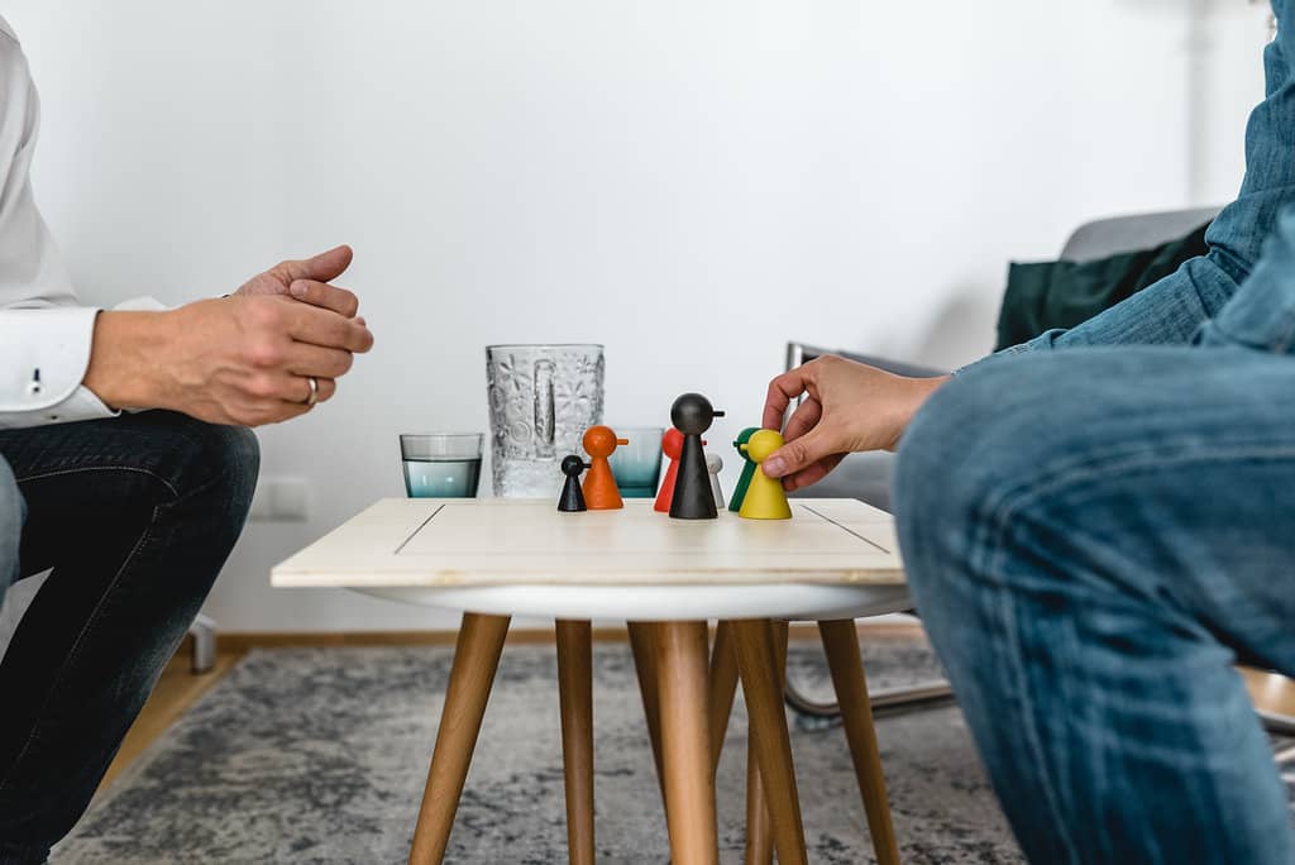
### Can you tell me which is farther away, point <1152, 598> or the green game figurine at <745, 469>?
In terms of distance to the camera, between point <1152, 598> and the green game figurine at <745, 469> the larger belongs to the green game figurine at <745, 469>.

### What distance is there between the textured glass pitcher at <539, 414> and the drinking glass of water at <441, 464>?
Measured in 3D, the distance from the textured glass pitcher at <539, 414> to the drinking glass of water at <441, 464> is 0.11 m.

### Please tell me the depth of the drinking glass of water at <441, 464> as seen from the camera.
The z-distance from the camera to the drinking glass of water at <441, 464> is 1.70 m.

### How far are point <106, 460> and the red game figurine at <672, 472> from each other?
Measured in 3D, the distance from point <106, 460> to the red game figurine at <672, 472> is 0.51 m.

### Which is closer to the camera if you compare point <86, 353> and the textured glass pitcher?
Checking point <86, 353> against the textured glass pitcher, the one with less depth is point <86, 353>.

### For this image, determine the depth of the wooden game figurine at <693, 458>.
From where the picture was taken, the wooden game figurine at <693, 458> is about 1.53 m away.

### Say whether the yellow game figurine at <763, 483> is located less than 4 m from the camera that shot this.
yes

### Say the depth of the red game figurine at <672, 472>.
The red game figurine at <672, 472> lies at roughly 1.60 m from the camera.

